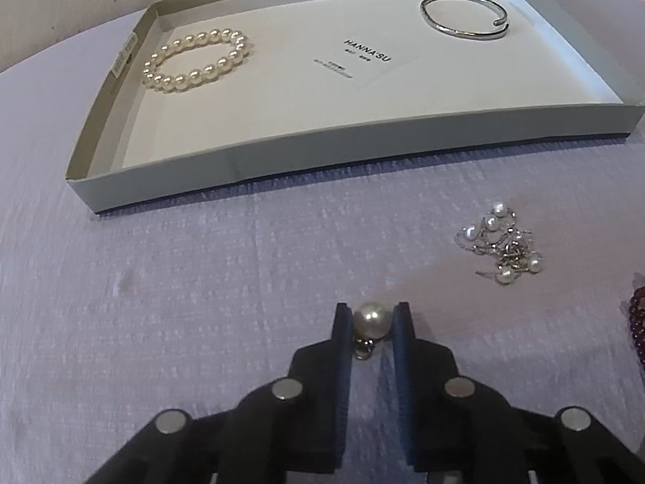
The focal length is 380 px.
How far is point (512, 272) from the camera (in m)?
0.14
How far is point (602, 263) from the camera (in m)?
0.14
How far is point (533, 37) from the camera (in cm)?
23.8
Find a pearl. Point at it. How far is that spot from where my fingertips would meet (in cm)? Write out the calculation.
Where the fingertips would meet: pixel (371, 323), depth ≈ 13.1 cm
Pearl: pixel (372, 320), depth ≈ 12.7 cm
Ahead = object depth − fingertip depth = 12.7 − 13.1 = -0.4 cm
Right of the fingertips ≈ 0.0 cm
Down from the fingertips ≈ -0.2 cm
Straight-line distance = √(ahead² + right² + down²) = √((-0.4)² + 0.0² + (-0.2)²) = 0.4 cm
